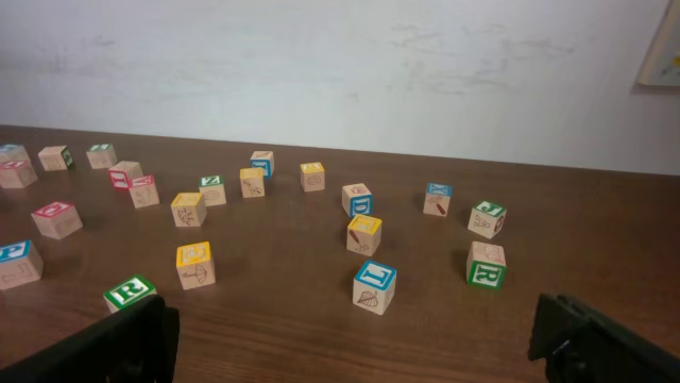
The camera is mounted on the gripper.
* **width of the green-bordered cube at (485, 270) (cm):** 3.4
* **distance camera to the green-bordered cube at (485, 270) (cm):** 33.5
